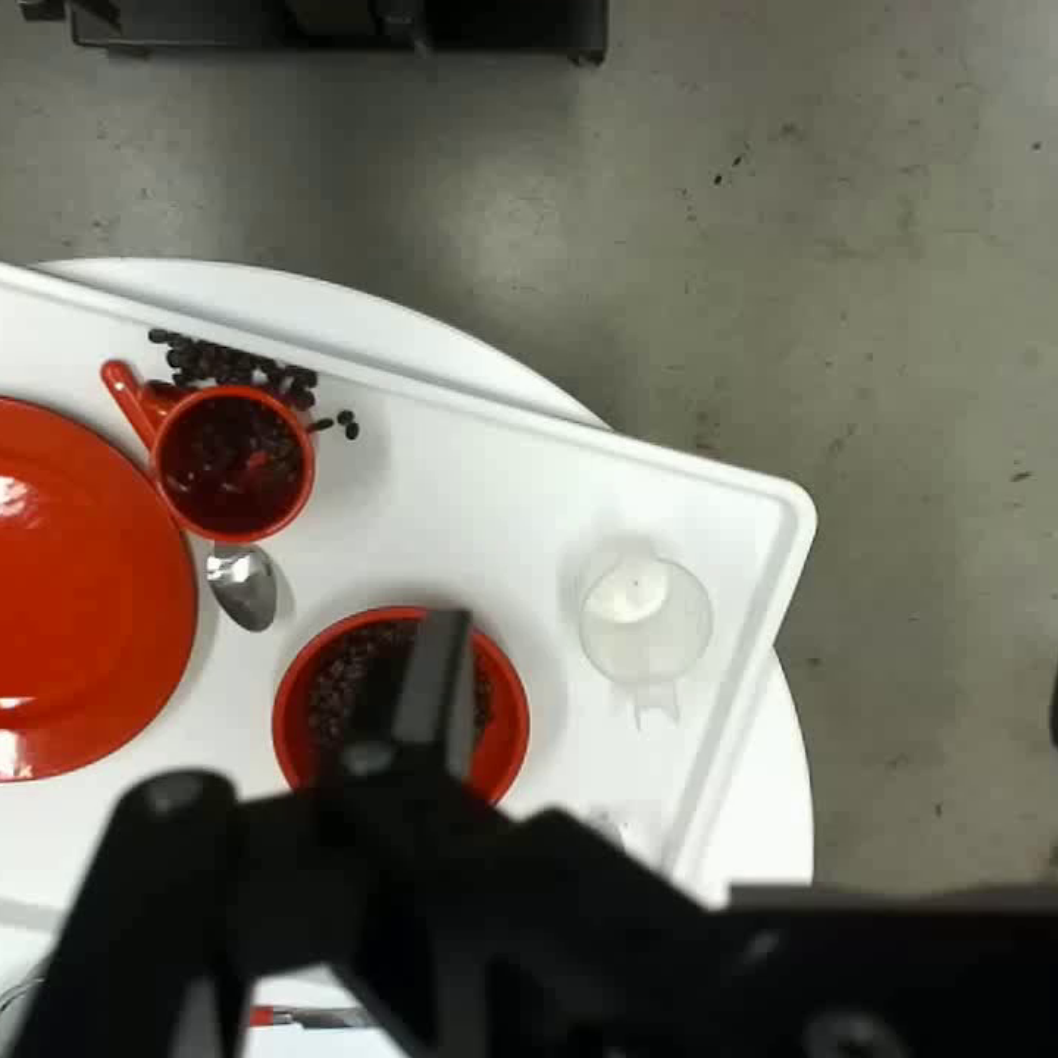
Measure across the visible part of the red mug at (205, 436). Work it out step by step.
True size ~ 8.3 cm
Edge pixels: (187, 529), (215, 386)
Size in the image = sqrt((215 - 187)**2 + (529 - 386)**2) = 146 px
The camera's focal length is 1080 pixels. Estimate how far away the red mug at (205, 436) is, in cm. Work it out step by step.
Distance = focal length * true size / size in the image = 1080 * 8.3 / 146 = 61.4 cm
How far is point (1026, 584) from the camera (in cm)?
158.3
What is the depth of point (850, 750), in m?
1.63
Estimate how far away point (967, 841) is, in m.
1.68
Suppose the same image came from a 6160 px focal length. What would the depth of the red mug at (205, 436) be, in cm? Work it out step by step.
Distance = focal length * true size / size in the image = 6160 * 8.3 / 146 = 350.2 cm
